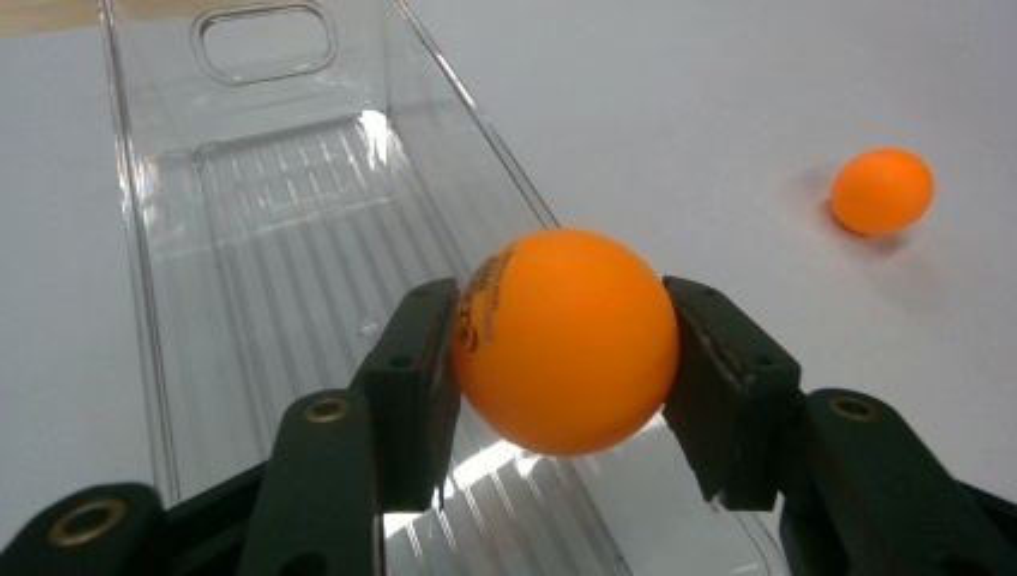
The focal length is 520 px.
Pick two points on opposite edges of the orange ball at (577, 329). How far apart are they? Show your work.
Real size ≈ 3.6 cm
Endpoints: (487, 420), (643, 264)
Size in pixels = √((643 - 487)² + (420 - 264)²) = 221 px
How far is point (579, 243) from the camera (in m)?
0.08
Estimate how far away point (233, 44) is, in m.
0.28
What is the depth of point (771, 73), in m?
0.33
